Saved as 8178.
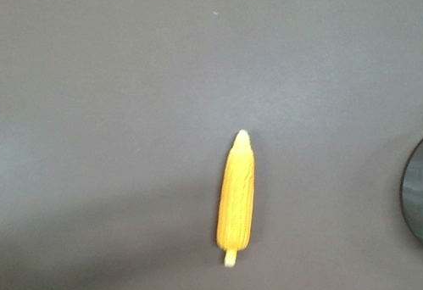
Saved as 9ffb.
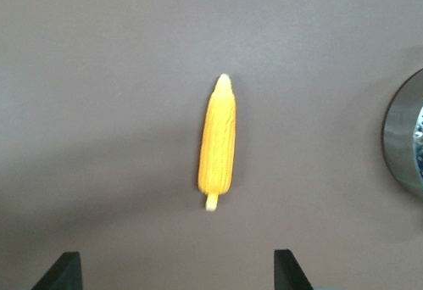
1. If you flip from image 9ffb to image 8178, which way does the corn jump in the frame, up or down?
down
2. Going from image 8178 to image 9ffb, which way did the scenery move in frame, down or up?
up
